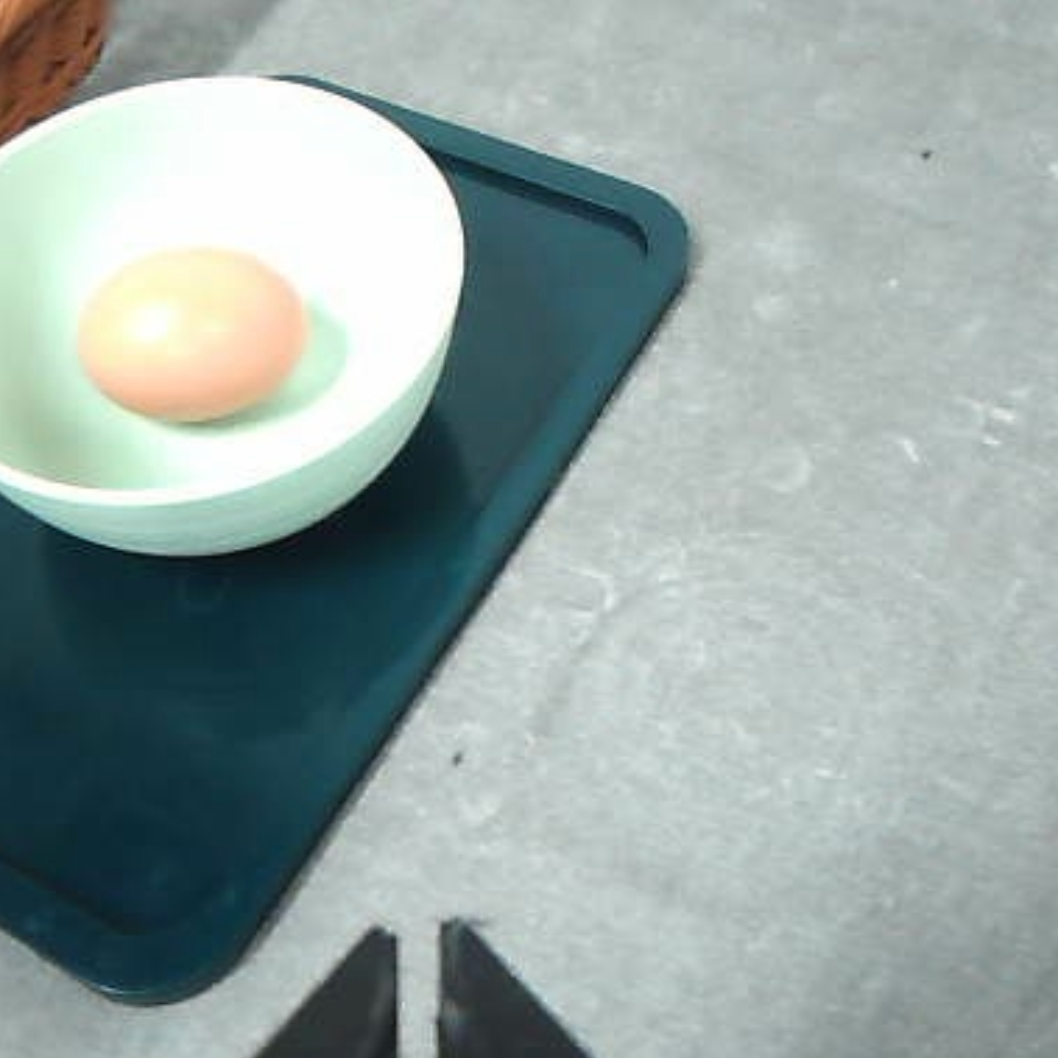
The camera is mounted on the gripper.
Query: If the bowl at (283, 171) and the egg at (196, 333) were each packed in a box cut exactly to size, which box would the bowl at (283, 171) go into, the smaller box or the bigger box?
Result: the bigger box
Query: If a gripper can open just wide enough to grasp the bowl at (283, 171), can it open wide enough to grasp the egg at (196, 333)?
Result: yes
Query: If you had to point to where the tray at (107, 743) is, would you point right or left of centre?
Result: left
